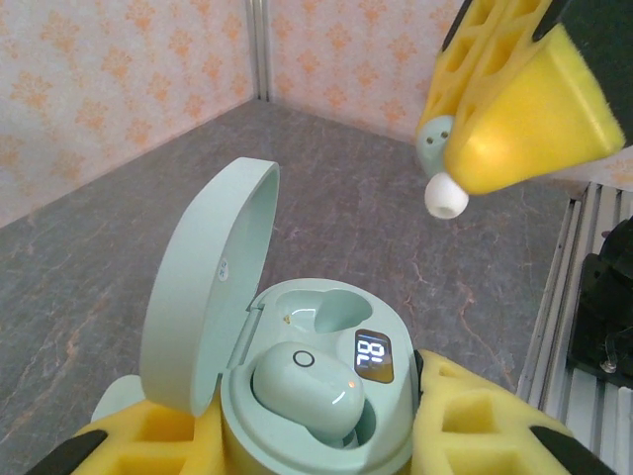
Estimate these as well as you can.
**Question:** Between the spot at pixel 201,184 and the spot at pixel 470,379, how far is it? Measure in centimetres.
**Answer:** 63.6 cm

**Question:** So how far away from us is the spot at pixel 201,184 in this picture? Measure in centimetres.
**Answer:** 66.2 cm

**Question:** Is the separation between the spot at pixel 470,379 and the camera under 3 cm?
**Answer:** no

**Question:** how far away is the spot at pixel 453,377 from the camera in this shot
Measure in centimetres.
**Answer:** 7.9 cm

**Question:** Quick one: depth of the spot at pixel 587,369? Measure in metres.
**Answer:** 0.413 m

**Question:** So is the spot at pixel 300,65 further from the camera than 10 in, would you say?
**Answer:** yes

